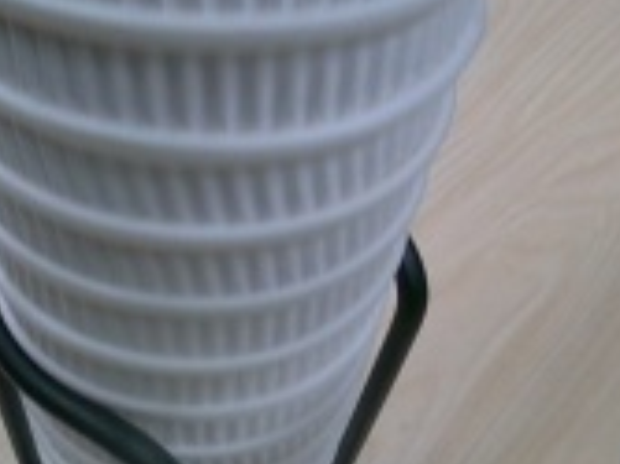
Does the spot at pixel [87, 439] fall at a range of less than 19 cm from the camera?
yes
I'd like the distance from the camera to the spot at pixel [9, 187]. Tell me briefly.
Estimated at 9.6 cm.
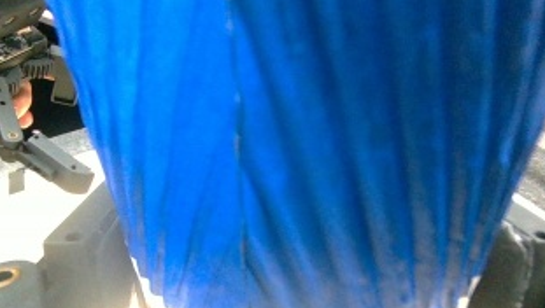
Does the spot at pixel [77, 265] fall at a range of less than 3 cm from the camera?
no
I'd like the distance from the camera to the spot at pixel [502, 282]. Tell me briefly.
Estimated at 7.5 cm.
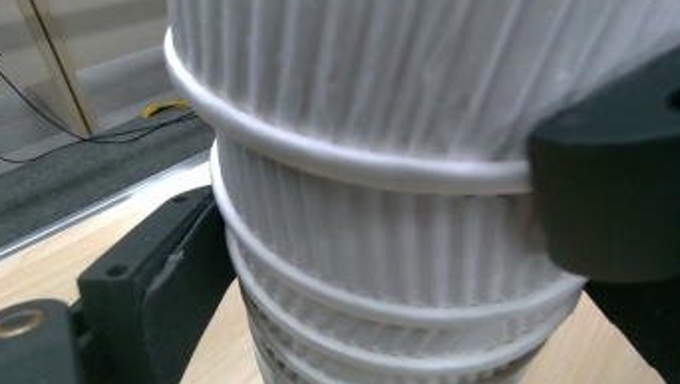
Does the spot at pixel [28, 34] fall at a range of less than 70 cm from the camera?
no
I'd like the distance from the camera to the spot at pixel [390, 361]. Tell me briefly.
Estimated at 6.9 cm.
